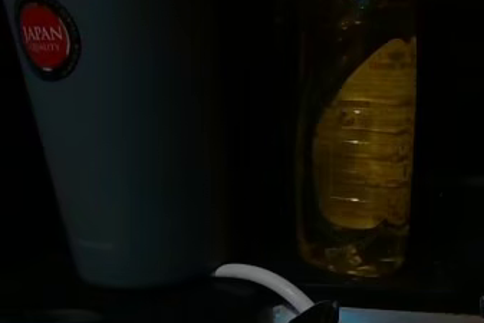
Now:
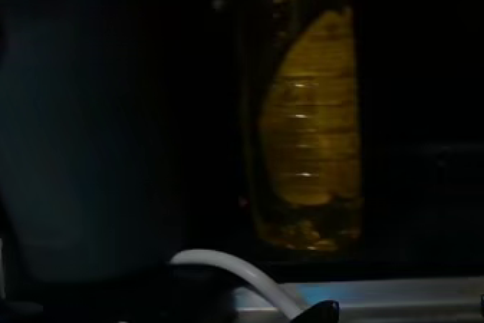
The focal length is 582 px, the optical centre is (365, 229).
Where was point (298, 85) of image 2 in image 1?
[355, 110]
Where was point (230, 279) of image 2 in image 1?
[270, 296]
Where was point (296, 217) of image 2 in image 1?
[340, 240]
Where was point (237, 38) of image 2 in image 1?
[300, 59]
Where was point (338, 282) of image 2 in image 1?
[376, 309]
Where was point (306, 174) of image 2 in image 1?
[354, 199]
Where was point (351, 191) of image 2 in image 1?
[398, 219]
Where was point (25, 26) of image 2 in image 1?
[100, 35]
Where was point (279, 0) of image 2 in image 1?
[345, 26]
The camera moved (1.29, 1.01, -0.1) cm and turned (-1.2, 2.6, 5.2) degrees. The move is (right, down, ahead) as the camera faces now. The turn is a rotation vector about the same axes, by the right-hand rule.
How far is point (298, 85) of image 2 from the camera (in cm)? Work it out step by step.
Match in image 1: (355, 110)
Lens distortion: small
Corrected for the turn = (355, 110) rotated by (1.2, -2.6, -5.2) degrees = (317, 100)
Parallax in x = 317 - 298 = 19 px
Pixels from centre = 317 - 365 = -48 px
Depth = (focal length × move right - pixels from centre × move ahead) / parallax = (582 × 1.29 - (-48) × (-0.1)) / 19 = (750.78 - 4.8) / 19 = 745.98 / 19 = 39.3 cm
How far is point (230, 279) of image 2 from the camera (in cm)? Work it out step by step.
Match in image 1: (270, 296)
Lens distortion: small
Corrected for the turn = (270, 296) rotated by (1.2, -2.6, -5.2) degrees = (249, 294)
Parallax in x = 249 - 230 = 19 px
Pixels from centre = 249 - 365 = -116 px
Depth = (focal length × move right - pixels from centre × move ahead) / parallax = (582 × 1.29 - (-116) × (-0.1)) / 19 = (750.78 - 11.6) / 19 = 739.18 / 19 = 38.9 cm
